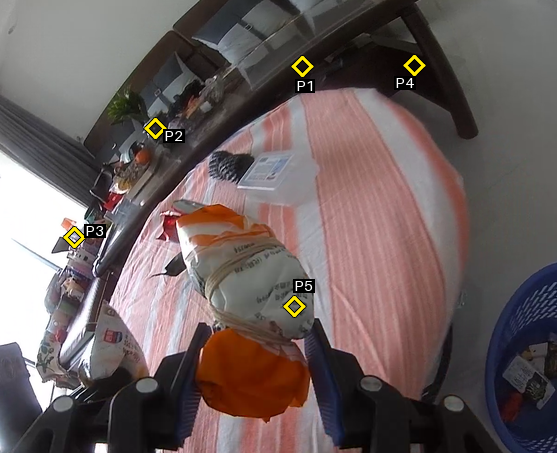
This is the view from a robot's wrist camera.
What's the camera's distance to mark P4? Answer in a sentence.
I'd estimate 0.700 m.
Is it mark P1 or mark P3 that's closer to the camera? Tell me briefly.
Looks like mark P1.
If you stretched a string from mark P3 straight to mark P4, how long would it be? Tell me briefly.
Approximately 1.762 m.
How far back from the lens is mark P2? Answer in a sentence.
That's 0.886 m.
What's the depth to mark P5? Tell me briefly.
Approximately 0.103 m.
